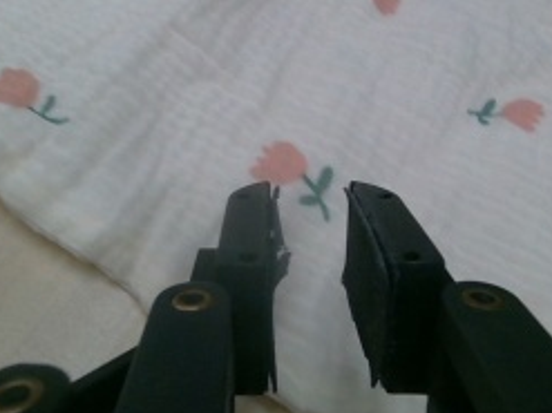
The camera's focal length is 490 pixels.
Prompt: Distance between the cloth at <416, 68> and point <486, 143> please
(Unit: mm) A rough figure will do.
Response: 38

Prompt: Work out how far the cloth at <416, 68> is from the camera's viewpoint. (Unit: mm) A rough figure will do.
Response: 183

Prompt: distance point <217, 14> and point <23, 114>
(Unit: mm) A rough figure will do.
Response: 77

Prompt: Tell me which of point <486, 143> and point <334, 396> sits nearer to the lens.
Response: point <334, 396>

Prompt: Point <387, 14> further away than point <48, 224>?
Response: yes

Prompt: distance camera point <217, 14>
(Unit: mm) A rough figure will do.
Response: 173

